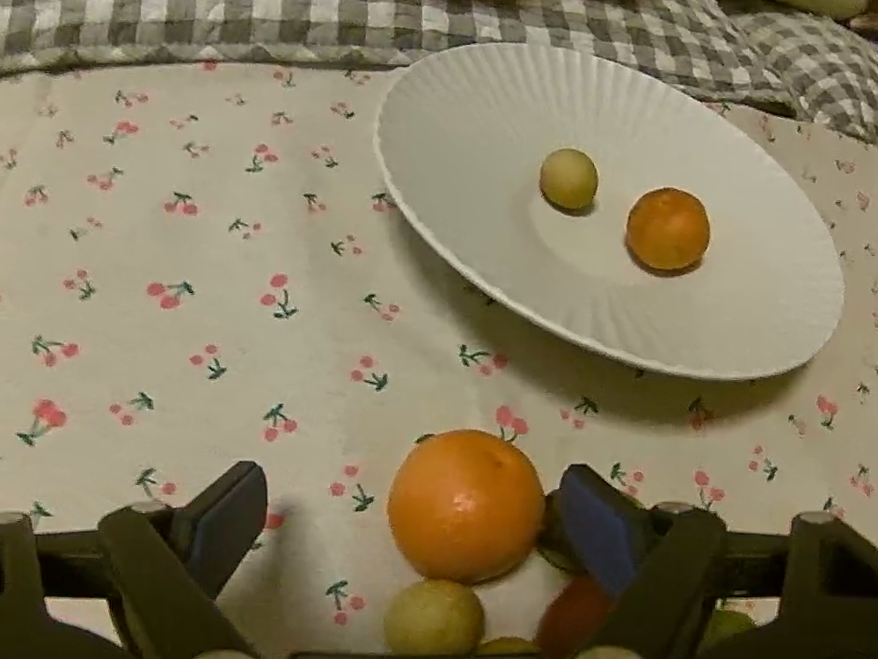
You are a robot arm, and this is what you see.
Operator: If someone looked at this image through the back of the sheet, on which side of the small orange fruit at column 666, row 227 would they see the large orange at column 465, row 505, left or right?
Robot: Right
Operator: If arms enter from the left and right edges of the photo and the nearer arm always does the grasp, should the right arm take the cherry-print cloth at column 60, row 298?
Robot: No
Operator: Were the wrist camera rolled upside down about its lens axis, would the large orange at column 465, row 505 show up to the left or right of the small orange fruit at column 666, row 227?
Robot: Right
